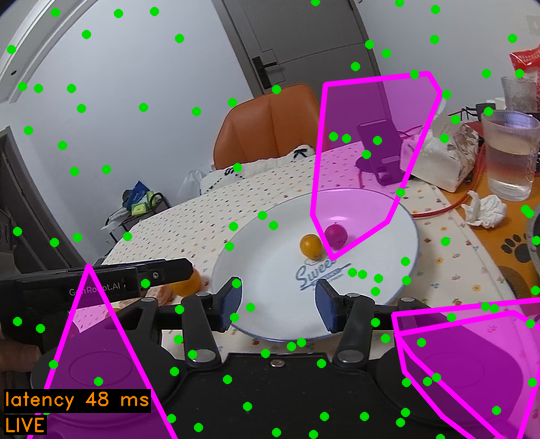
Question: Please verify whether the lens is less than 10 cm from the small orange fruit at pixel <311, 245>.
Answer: no

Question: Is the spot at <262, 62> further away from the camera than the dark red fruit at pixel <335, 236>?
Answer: yes

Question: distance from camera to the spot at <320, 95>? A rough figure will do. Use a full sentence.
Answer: The distance between the camera and the spot at <320, 95> comes out to 153 cm.

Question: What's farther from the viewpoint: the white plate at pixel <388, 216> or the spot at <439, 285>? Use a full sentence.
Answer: Given the white plate at pixel <388, 216> and the spot at <439, 285>, the farther one from the lens is the white plate at pixel <388, 216>.

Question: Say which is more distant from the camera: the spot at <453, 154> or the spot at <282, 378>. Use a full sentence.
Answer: Comparing the spot at <282, 378> and the spot at <453, 154>, the more distant object is the spot at <453, 154>.

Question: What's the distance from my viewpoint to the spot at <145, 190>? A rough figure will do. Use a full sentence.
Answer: From the viewpoint of this photo, the spot at <145, 190> is 193 cm away.

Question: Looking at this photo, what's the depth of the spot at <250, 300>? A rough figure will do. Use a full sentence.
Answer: The camera sees the spot at <250, 300> at a depth of 24 cm.

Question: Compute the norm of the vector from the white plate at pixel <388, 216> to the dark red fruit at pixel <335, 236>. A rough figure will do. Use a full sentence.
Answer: Taking depth into account, the white plate at pixel <388, 216> and the dark red fruit at pixel <335, 236> are 6 cm apart.

